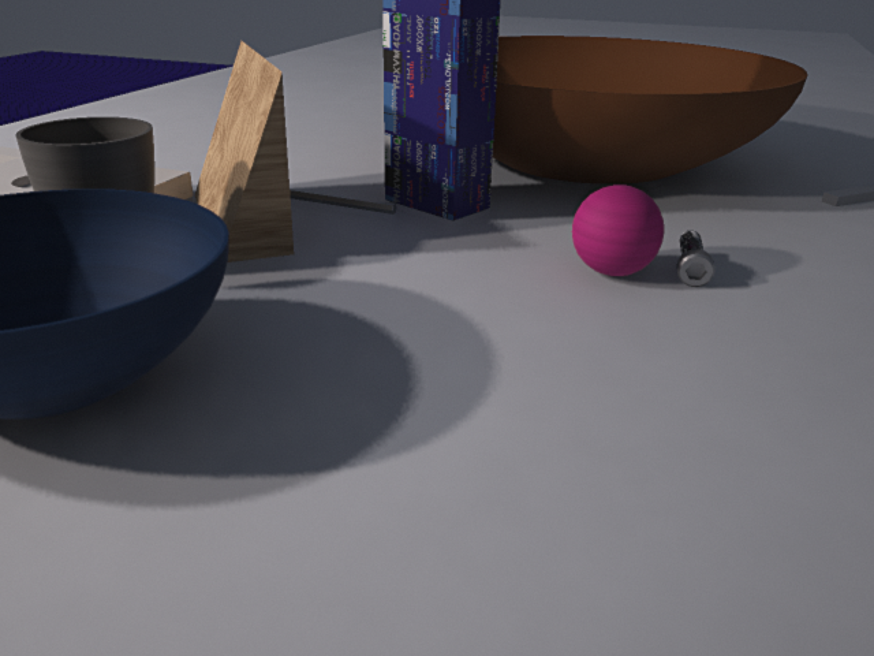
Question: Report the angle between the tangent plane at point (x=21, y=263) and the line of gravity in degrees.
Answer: 38°

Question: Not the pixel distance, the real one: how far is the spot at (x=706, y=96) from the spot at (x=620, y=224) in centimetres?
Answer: 12.2 cm

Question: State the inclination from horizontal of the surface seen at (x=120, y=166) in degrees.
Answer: 84°

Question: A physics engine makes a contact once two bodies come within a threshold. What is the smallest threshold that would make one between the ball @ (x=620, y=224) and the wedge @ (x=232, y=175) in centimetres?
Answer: 12.7 cm

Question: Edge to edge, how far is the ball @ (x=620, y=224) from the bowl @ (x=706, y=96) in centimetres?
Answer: 6.8 cm

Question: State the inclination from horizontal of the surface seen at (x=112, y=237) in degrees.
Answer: 62°

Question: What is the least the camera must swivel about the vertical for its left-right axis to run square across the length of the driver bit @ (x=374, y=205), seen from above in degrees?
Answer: 68°

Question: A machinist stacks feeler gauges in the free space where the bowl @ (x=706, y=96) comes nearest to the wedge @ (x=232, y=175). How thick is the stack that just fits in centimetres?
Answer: 10.1 cm

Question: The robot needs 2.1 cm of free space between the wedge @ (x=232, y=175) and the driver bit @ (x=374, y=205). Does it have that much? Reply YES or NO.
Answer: NO

